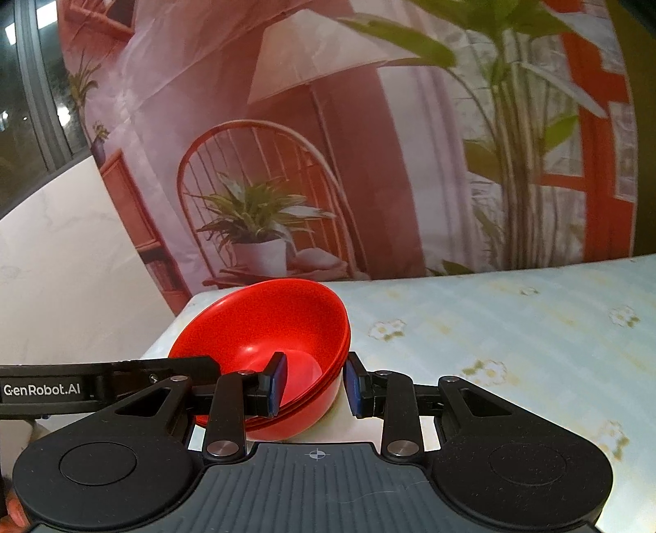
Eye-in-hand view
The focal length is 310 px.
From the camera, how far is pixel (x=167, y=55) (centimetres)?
Maybe 43.0 centimeters.
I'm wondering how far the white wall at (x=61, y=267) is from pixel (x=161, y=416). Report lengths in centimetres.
approx 110.6 centimeters
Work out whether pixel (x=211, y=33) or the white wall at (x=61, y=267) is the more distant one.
The white wall at (x=61, y=267).
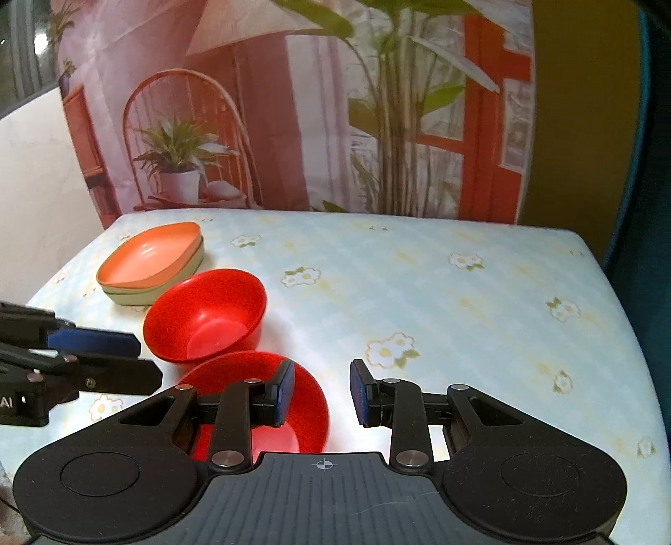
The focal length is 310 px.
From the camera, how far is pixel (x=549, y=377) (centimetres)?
Maybe 21.9 centimeters.
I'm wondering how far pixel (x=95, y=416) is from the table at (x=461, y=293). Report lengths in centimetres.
approx 40.4 centimeters
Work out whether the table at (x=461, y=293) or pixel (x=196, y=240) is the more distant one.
Pixel (x=196, y=240).
